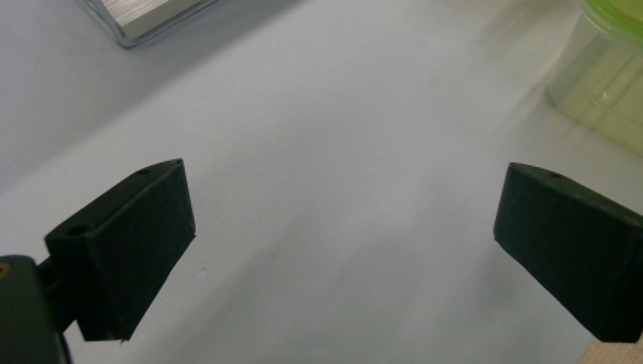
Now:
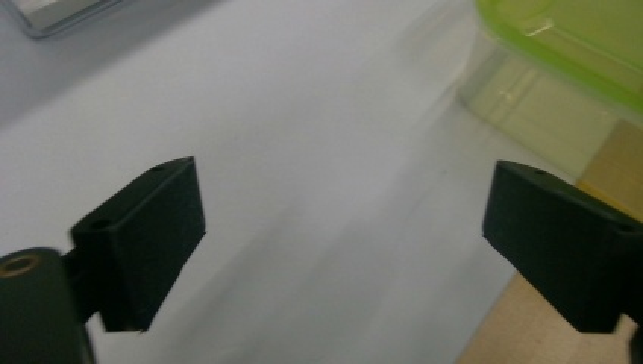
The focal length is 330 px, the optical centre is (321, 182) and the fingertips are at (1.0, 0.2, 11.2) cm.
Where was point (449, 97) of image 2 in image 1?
[535, 98]
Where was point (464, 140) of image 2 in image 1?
[555, 142]
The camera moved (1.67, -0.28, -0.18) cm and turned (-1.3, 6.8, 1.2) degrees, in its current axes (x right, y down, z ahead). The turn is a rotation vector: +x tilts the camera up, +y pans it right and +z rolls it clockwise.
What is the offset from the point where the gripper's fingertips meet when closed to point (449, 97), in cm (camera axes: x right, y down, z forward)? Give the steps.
In image 1: (535, 98)
Lens distortion: small
With the camera's turn undone = (535, 98) rotated by (1.3, -6.8, -1.2) degrees = (482, 92)
Shift in x = 482 - 449 = 33 px
Pixels from centre = 482 - 321 = 161 px
Depth = (focal length × move right - pixels from centre × move ahead) / shift = (330 × 1.67 - 161 × (-0.18)) / 33 = (551.1 - (-28.98)) / 33 = 580.08 / 33 = 17.6 cm
Right of the camera = (x - centre x) × depth / focal length = (449 - 321) × 17.6 / 330 = 6.8 cm
Down from the camera = (y - centre y) × depth / focal length = (97 - 182) × 17.6 / 330 = -4.5 cm
Offset = (right, down, depth) - fingertips = (6.8, -4.5, 17.6) - (1.0, 0.2, 11.2) = (5.8, -4.7, 6.4) cm
Between the fingers? no
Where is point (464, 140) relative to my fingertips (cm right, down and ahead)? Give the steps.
In image 1: (555, 142)
Lens distortion: small
With the camera's turn undone = (555, 142) rotated by (1.3, -6.8, -1.2) degrees = (500, 133)
Shift in x = 500 - 464 = 36 px
Pixels from centre = 500 - 321 = 179 px
Depth = (focal length × move right - pixels from centre × move ahead) / shift = (330 × 1.67 - 179 × (-0.18)) / 36 = (551.1 - (-32.22)) / 36 = 583.32 / 36 = 16.2 cm
Right of the camera = (x - centre x) × depth / focal length = (464 - 321) × 16.2 / 330 = 7.0 cm
Down from the camera = (y - centre y) × depth / focal length = (140 - 182) × 16.2 / 330 = -2.1 cm
Offset = (right, down, depth) - fingertips = (7.0, -2.1, 16.2) - (1.0, 0.2, 11.2) = (6.0, -2.3, 5.0) cm
Between the fingers? no
